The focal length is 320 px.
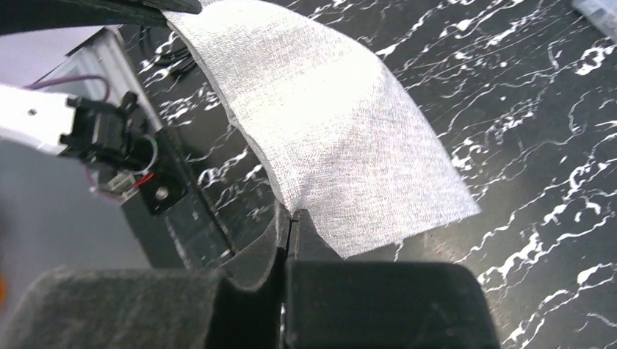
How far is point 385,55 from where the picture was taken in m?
0.46

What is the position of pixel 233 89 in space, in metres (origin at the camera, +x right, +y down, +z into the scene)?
(-0.041, -0.047, 0.177)

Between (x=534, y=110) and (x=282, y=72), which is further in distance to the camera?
(x=534, y=110)

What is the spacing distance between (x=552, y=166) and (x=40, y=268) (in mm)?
781

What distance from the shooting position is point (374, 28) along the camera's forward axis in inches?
18.81

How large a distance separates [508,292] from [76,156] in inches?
21.55

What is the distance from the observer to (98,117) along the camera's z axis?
39.7 cm

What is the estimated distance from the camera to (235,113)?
0.17m

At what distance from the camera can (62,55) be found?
60.5cm

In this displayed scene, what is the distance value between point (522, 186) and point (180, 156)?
484 mm

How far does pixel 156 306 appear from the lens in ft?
0.10

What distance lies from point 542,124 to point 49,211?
0.77 meters

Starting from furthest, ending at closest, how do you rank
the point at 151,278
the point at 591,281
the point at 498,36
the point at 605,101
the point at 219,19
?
the point at 498,36 > the point at 605,101 > the point at 591,281 > the point at 219,19 > the point at 151,278

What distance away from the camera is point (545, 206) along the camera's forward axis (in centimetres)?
37.4

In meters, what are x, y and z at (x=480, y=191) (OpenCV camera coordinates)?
(0.214, 0.021, 0.394)

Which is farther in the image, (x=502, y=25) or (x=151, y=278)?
(x=502, y=25)

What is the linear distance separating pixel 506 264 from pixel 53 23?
1.473ft

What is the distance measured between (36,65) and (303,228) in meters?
0.73

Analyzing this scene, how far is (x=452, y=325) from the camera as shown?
0.03 meters

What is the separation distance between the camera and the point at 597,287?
1.131ft

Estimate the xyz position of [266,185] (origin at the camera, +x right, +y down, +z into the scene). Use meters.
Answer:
(-0.061, 0.016, 0.464)

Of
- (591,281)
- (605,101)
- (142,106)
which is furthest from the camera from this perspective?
(142,106)

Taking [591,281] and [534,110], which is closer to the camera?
[591,281]
